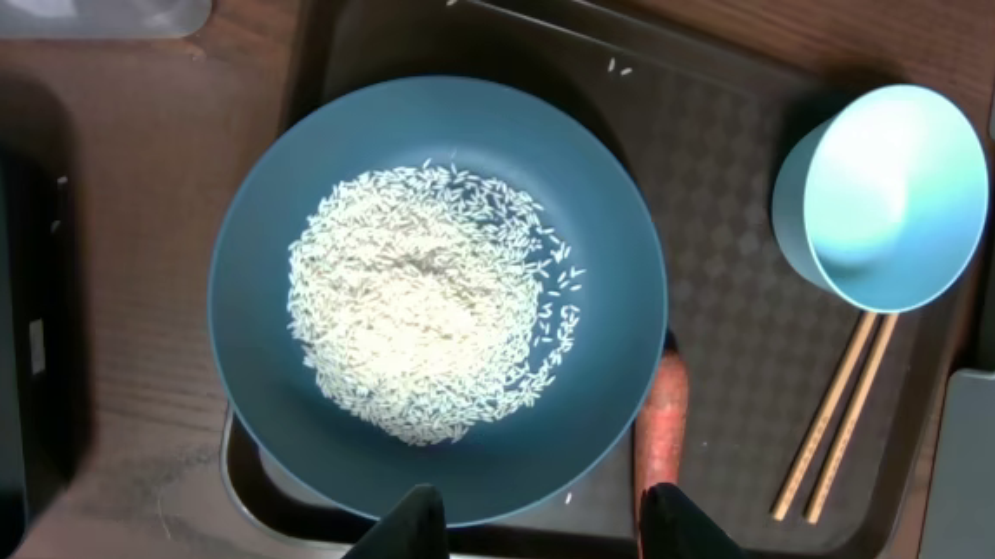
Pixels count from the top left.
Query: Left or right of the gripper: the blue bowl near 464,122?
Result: left
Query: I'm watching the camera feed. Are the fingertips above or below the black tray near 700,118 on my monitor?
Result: Below.
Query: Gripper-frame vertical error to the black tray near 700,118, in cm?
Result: up 3.1
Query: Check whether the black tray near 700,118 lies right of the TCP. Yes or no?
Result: Yes.
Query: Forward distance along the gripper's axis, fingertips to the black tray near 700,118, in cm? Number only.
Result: 26.2
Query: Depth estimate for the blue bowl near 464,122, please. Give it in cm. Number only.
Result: 26.7
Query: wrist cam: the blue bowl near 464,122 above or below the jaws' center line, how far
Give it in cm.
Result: up 3.6
